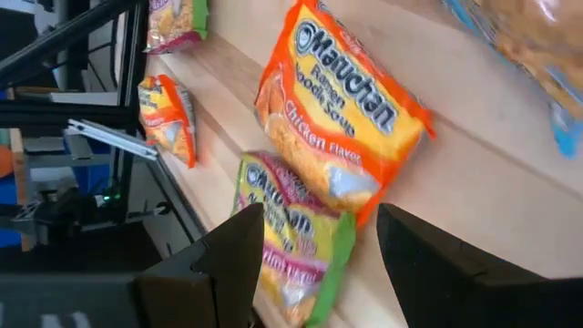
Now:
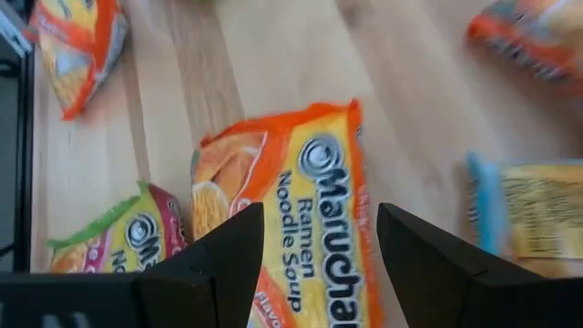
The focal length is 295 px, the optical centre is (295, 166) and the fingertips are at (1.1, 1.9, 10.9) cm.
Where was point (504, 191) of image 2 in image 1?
out of view
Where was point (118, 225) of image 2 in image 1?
[242, 181]
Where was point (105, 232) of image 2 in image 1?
[238, 191]
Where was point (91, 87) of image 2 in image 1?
[191, 138]
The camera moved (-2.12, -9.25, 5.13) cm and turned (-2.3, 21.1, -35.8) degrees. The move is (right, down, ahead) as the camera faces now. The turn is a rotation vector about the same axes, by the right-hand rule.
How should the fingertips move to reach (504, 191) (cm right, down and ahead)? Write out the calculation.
Match in image 1: out of view, so can't triangulate
Estimated depth ≈ 12.0 cm
Right of the camera = (x − centre x) × depth ÷ focal length = (504 − 295) × 12.0 ÷ 295 = 8.5 cm
Down from the camera = (y − centre y) × depth ÷ focal length = (191 − 166) × 12.0 ÷ 295 = 1.0 cm
Offset = (right, down, depth) − fingertips = (8.5, 1.0, 12.0) − (1.1, 1.9, 10.9) = (7.4, -0.9, 1.1) cm
Between the fingers? no
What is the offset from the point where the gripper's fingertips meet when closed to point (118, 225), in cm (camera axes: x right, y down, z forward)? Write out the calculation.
Match in image 1: (242, 181)
Lens distortion: small
Corrected for the turn = (242, 181) rotated by (2.3, -21.1, 35.8) degrees = (129, 96)
Shift in y = 96 − 225 = -129 px
Pixels from centre = 96 − 166 = -70 px
Depth = (focal length × move down − pixels from centre × move ahead) ÷ shift = (295 × (-9.25) − (-70) × 5.13) ÷ (-129) = (-2728.75 − (-359.1)) ÷ (-129) = -2369.65 ÷ (-129) = 18.4 cm
Right of the camera ≈ -11.2 cm
Down from the camera ≈ 3.7 cm
Offset = (right, down, depth) − fingertips = (-11.2, 3.7, 18.4) − (1.1, 1.9, 10.9) = (-12.3, 1.8, 7.5) cm
Between the fingers? no
